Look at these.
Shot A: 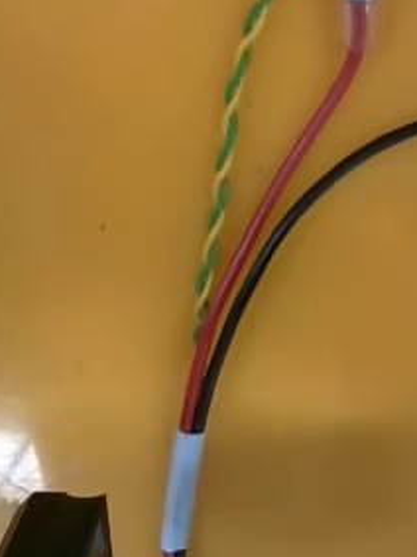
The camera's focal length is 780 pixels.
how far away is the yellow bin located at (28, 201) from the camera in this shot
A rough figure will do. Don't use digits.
twelve centimetres
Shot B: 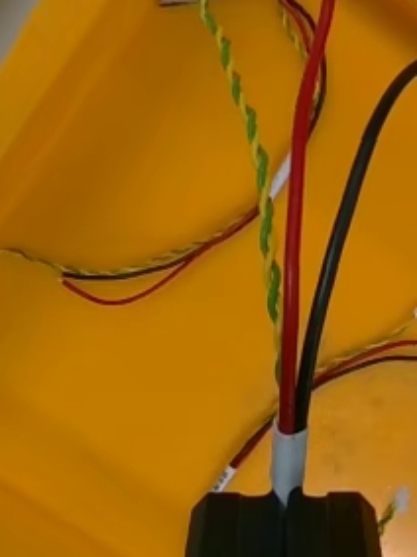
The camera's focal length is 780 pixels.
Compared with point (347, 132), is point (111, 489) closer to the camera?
nope
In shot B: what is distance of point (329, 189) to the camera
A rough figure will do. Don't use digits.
thirty centimetres
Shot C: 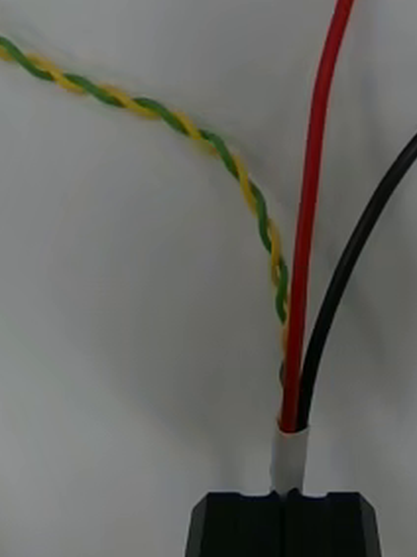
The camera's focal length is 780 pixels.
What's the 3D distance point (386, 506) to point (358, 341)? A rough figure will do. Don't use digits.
three centimetres
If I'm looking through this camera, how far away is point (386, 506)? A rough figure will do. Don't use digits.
thirteen centimetres
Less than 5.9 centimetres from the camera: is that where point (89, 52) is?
nope
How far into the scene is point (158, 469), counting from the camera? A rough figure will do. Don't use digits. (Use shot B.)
thirty-six centimetres
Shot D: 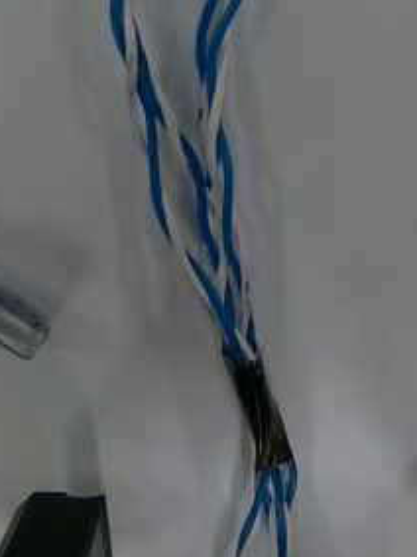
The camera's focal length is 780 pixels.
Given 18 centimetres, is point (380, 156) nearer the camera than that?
yep
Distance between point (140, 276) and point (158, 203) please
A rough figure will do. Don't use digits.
one centimetre
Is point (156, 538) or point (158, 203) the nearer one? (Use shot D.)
point (158, 203)
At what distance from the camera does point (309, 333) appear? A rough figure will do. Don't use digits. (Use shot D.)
ten centimetres
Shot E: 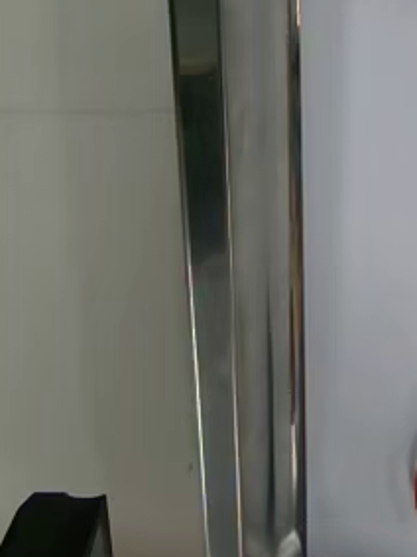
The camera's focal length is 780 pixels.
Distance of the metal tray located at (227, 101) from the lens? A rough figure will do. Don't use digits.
seventeen centimetres
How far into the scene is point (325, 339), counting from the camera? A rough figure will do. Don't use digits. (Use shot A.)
twelve centimetres
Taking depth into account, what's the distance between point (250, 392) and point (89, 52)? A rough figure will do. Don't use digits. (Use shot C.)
five centimetres
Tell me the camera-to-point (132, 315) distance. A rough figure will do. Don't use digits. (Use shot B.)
thirty-three centimetres
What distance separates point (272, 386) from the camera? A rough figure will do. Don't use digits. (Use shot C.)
twelve centimetres
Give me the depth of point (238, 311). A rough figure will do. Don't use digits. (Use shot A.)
twelve centimetres
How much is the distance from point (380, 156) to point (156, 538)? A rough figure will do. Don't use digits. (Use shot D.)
six centimetres
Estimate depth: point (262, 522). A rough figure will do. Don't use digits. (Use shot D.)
twelve centimetres
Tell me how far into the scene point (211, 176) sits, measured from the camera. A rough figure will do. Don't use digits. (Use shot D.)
nine centimetres
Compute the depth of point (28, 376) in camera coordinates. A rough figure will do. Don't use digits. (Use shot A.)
thirteen centimetres
